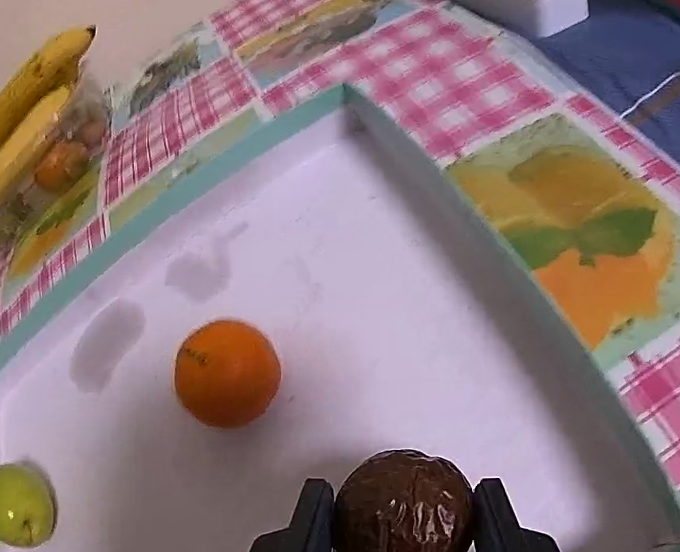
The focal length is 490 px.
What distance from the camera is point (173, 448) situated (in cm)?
18.6

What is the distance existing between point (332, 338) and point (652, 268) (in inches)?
4.86

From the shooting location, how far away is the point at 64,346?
0.833 ft

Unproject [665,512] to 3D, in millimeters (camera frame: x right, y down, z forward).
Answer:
(85, 59, 96)

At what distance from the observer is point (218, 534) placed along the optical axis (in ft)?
0.521

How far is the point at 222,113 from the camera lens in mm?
297

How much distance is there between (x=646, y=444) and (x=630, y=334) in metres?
0.055

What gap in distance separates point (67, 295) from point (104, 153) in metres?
0.173

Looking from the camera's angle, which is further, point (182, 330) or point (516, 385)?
point (182, 330)

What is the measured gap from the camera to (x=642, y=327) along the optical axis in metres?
0.143

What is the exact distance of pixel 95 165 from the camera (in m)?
0.360

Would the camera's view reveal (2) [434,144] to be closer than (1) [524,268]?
No

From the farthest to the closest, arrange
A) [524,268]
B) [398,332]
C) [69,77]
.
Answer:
[69,77]
[398,332]
[524,268]

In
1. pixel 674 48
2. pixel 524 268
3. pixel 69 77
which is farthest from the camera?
pixel 69 77

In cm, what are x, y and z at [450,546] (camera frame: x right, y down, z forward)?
(2.3, 5.8, 9.3)

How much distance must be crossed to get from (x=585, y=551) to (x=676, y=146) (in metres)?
0.174

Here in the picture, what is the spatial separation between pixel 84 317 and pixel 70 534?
120 mm

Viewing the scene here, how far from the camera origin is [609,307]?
0.151m

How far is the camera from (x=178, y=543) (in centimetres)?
16.2

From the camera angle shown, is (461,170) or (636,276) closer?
(636,276)

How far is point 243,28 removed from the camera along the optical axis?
0.398 metres

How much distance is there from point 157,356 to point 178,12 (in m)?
0.394

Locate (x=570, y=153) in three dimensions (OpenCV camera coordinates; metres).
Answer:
(0.098, -0.057, 0.193)
